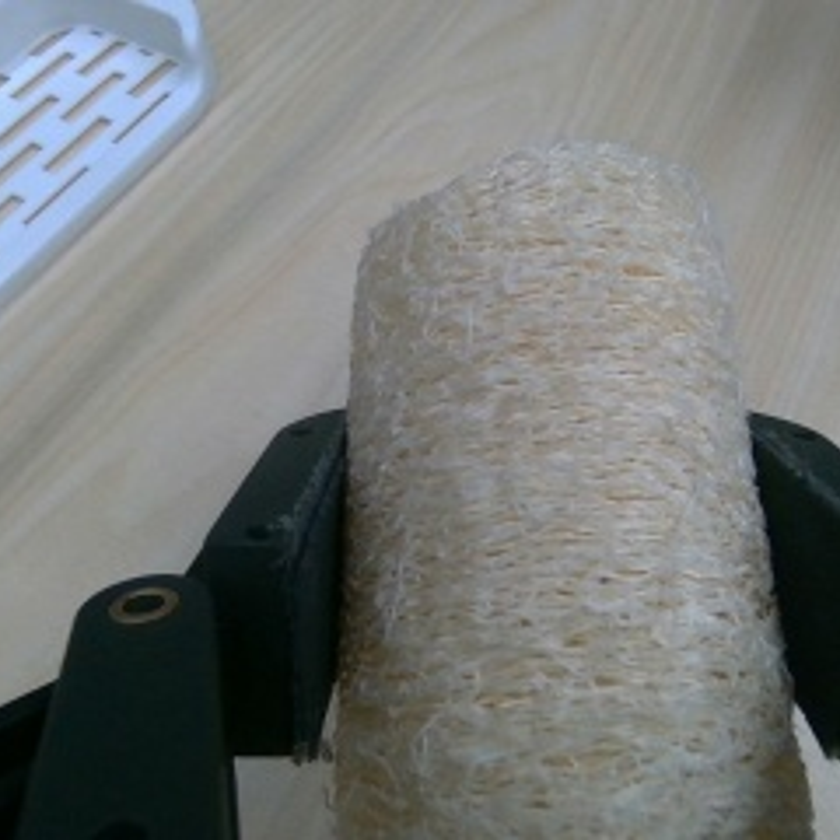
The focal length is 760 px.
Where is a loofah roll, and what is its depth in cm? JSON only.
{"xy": [565, 684], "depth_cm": 5.4}
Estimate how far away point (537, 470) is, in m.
0.061
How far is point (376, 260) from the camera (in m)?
0.079
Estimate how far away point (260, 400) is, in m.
0.161
